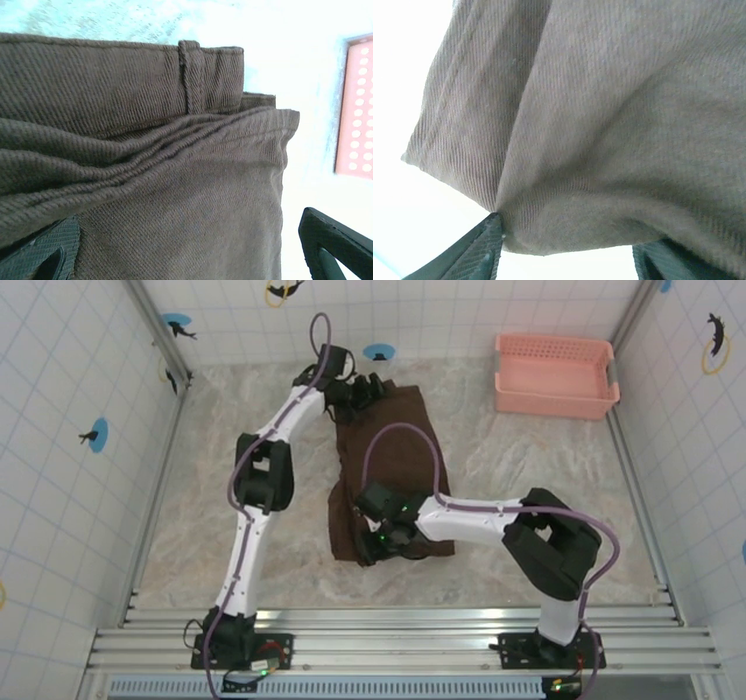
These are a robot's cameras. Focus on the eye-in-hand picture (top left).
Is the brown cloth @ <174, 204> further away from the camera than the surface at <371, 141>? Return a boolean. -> false
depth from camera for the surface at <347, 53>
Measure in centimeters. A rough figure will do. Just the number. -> 34
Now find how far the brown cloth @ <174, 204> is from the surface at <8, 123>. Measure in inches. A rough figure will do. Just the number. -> 3
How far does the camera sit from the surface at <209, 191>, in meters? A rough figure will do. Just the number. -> 0.14
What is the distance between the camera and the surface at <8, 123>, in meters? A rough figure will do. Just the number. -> 0.08
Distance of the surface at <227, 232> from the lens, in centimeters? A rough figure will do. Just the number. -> 15
